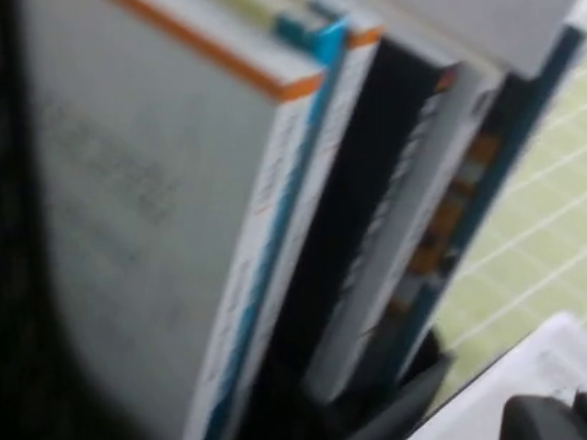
the spot at (499,381) observed depth = 49.9 cm
the spot at (531,387) distance from viewpoint = 50.2 cm
camera-to-spot at (46,181) distance = 36.4 cm
the spot at (152,91) camera range = 30.3 cm
depth order the spot at (232,12) vs the spot at (568,326) - farther = the spot at (568,326)
